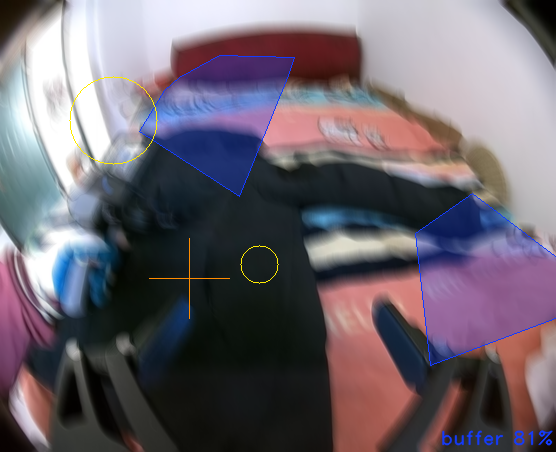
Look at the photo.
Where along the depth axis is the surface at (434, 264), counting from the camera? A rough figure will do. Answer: 0.26 m
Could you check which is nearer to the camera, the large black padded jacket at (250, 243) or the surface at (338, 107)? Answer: the large black padded jacket at (250, 243)
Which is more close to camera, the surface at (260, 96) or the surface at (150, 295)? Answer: the surface at (150, 295)
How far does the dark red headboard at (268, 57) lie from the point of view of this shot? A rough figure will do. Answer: 1.17 m
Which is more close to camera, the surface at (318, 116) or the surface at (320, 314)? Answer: the surface at (320, 314)
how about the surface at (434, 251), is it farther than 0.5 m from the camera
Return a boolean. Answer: false
